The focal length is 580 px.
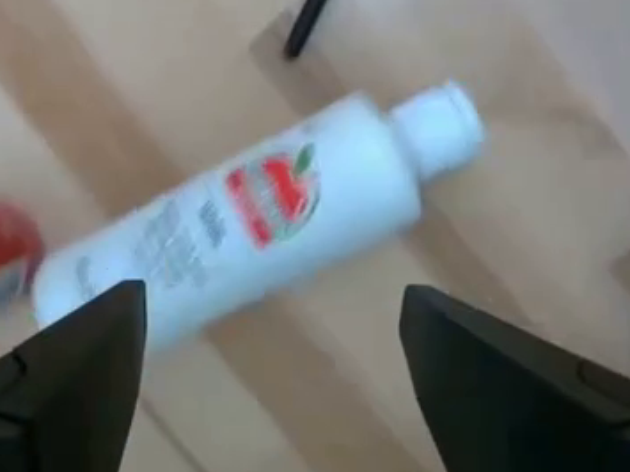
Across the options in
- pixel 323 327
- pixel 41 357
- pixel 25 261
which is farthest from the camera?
pixel 323 327

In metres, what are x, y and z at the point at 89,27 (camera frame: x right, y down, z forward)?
(-0.093, -0.086, 0.224)

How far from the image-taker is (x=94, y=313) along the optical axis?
8.5cm

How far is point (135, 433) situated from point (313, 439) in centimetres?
7.9

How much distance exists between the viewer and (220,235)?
0.180m

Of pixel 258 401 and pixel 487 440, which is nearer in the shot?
pixel 487 440

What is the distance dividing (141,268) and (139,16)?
0.363 ft

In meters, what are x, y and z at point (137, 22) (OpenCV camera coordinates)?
(-0.072, -0.088, 0.224)

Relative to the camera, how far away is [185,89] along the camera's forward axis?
9.02 inches

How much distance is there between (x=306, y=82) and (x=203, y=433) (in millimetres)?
157

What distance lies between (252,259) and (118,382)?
10.0cm

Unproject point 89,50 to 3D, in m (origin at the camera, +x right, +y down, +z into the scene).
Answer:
(-0.093, -0.077, 0.225)

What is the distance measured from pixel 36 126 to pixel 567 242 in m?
0.221

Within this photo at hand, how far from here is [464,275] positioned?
0.244 metres

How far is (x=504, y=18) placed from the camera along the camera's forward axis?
0.229 m

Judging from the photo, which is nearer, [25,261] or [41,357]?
[41,357]

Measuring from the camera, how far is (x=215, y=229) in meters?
0.181

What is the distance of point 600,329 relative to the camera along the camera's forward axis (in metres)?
0.249

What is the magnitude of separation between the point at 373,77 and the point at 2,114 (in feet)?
0.513

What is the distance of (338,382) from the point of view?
0.251 m

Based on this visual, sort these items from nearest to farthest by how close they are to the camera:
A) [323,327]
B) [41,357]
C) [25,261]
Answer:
[41,357], [25,261], [323,327]

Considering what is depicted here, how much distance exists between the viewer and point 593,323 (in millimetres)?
249

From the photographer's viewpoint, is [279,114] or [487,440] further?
[279,114]
